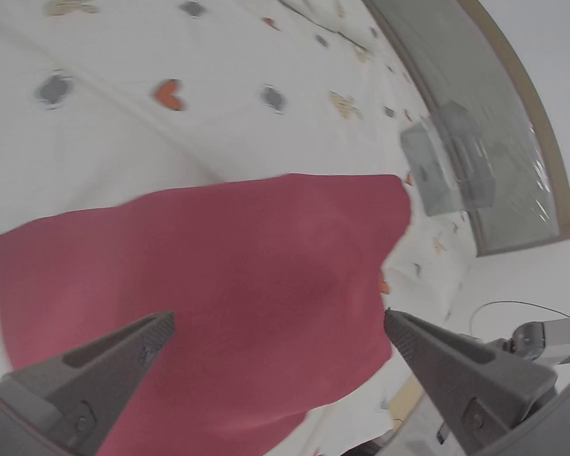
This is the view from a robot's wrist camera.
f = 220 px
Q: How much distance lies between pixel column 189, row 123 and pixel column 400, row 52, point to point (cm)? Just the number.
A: 97.5
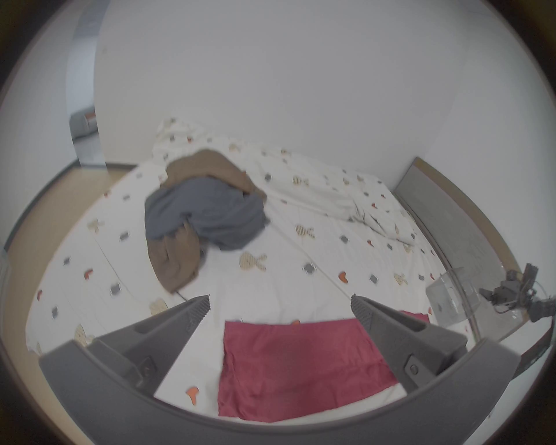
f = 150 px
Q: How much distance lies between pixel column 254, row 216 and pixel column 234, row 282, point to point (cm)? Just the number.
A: 19.2
